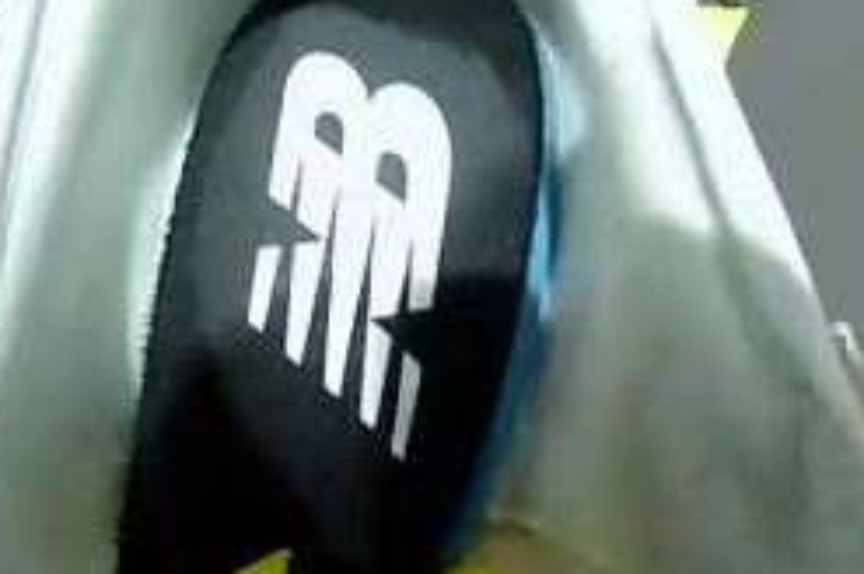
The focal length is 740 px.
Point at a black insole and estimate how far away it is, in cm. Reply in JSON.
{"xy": [362, 183], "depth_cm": 10.8}
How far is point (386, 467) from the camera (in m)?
0.102
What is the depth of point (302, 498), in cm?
10.4
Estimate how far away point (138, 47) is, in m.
0.092
